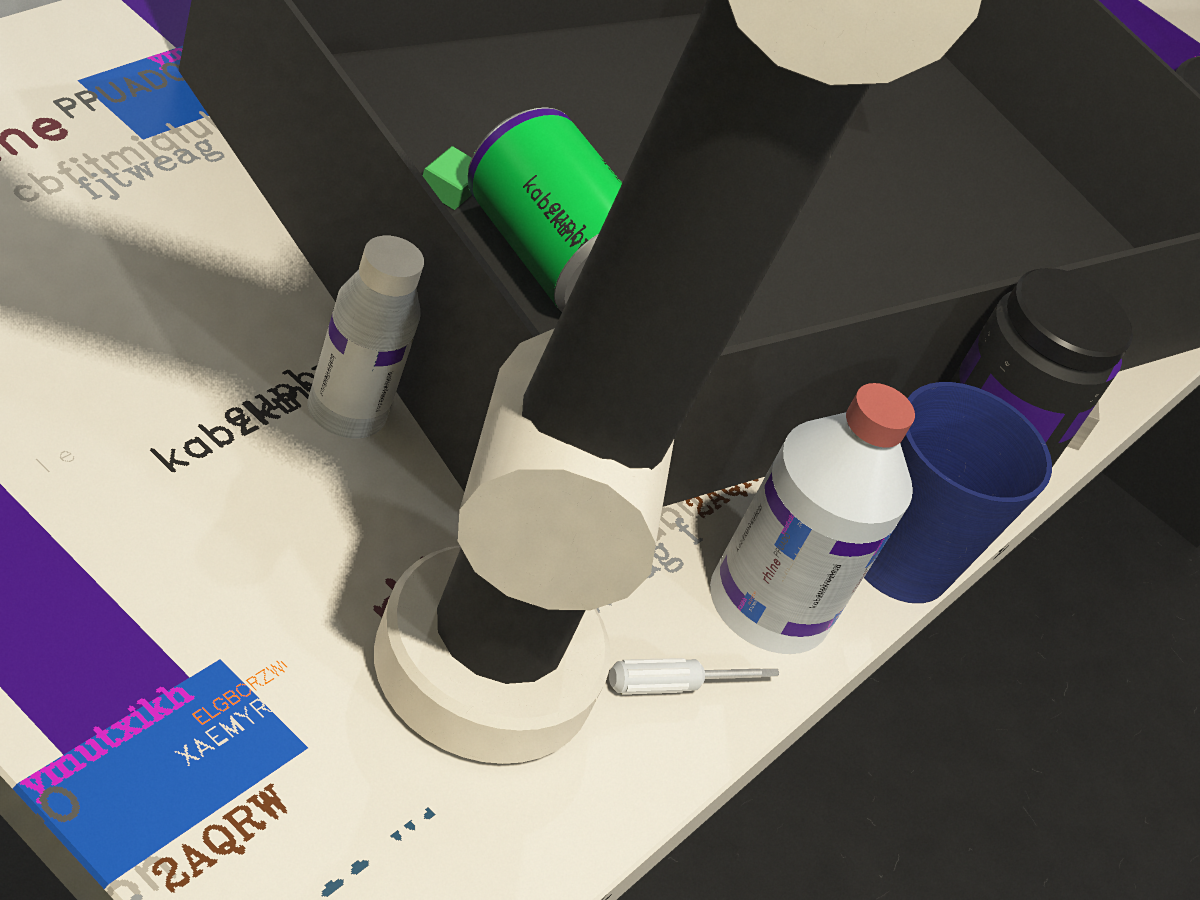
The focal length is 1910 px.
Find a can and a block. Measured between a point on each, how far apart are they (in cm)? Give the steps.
Can: pixel (544, 194), depth: about 108.6 cm
Block: pixel (449, 177), depth: about 114.3 cm
Difference across the image: about 6.1 cm
Depth difference = 114.3 - 108.6 = 5.7 cm
Distance = sqrt(difference across the image^2 + depth difference^2) = sqrt(6.1^2 + 5.7^2) = 8.3 cm
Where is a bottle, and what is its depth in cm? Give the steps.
Pixel: (368, 340)
Edge pixels: (329, 325), (409, 348)
Size in the image = sqrt((409 - 329)^2 + (348 - 325)^2) = 83 px
Actual size: about 4.1 cm
Distance from the camera = focal length * actual size / size in the image = 1910 * 4.1 / 83 = 94.3 cm
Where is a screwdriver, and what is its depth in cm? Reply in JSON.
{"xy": [671, 675], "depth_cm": 93.7}
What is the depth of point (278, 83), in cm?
106.7
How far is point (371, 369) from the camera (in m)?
0.965
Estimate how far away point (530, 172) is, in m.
1.094
